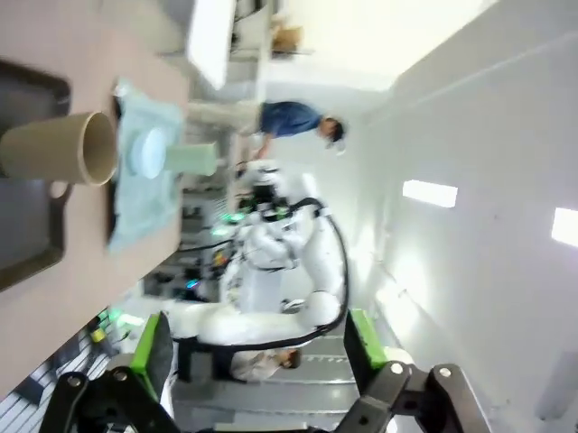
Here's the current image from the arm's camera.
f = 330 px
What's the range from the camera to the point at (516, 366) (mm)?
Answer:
1413
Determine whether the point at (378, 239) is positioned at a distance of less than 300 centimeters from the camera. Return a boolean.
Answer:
false
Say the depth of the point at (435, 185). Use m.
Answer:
2.761
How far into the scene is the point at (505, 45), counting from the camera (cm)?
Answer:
164.4
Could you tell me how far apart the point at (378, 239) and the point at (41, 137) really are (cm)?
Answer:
415.5
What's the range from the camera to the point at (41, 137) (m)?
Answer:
0.281
